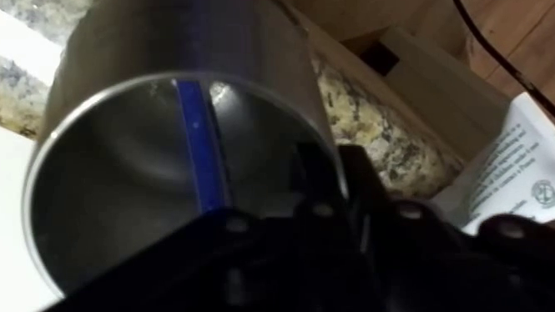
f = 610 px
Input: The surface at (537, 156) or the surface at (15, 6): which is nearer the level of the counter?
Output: the surface at (15, 6)
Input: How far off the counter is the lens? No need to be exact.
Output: 24 cm
